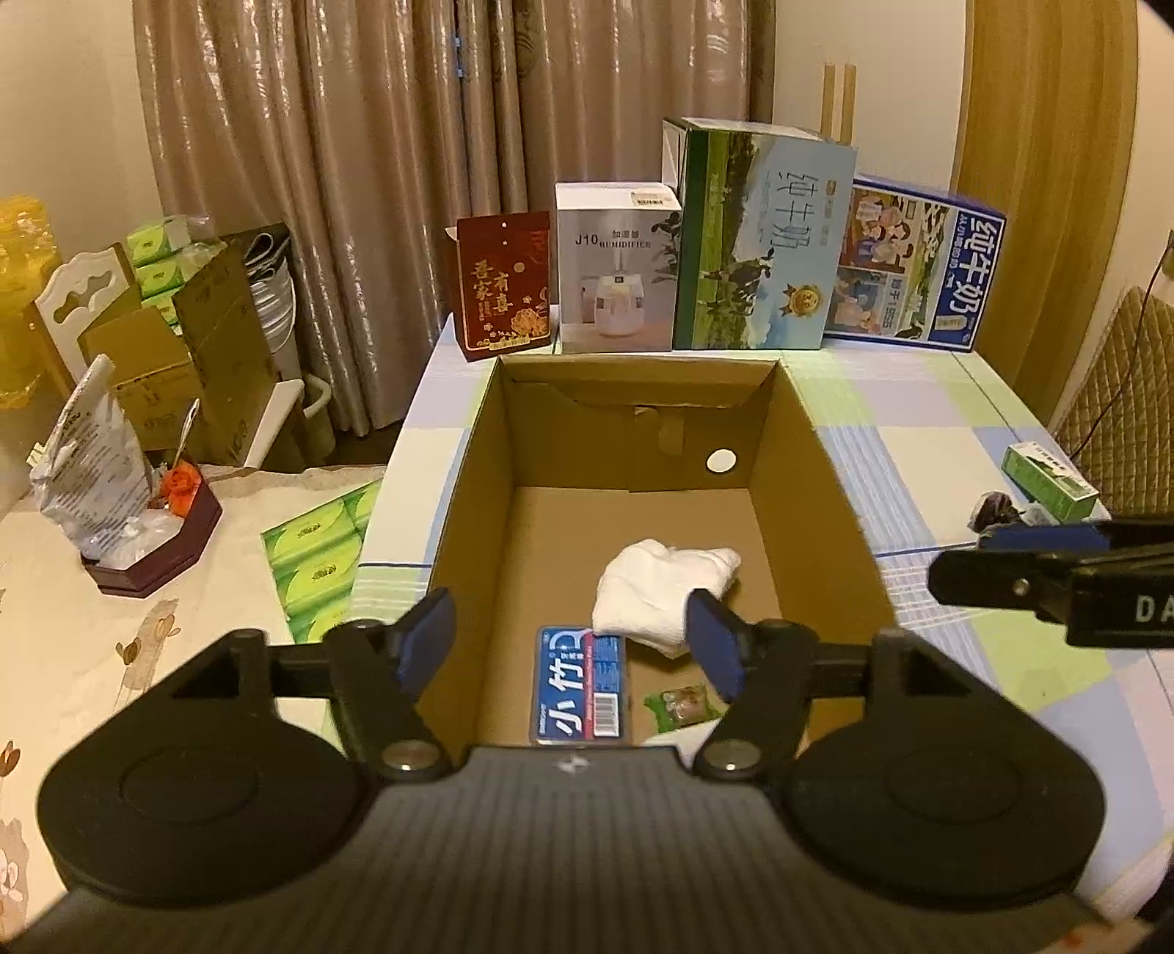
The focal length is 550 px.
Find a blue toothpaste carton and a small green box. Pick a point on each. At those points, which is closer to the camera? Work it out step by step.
Blue toothpaste carton: pixel (580, 700), depth ~ 29.0 cm
Small green box: pixel (1025, 472), depth ~ 43.7 cm
Depths: 29.0 < 43.7
Answer: blue toothpaste carton
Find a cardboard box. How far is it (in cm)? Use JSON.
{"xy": [588, 452], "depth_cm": 44.3}
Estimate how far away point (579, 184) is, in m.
0.601
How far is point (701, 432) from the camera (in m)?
0.425
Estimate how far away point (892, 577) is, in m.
0.387
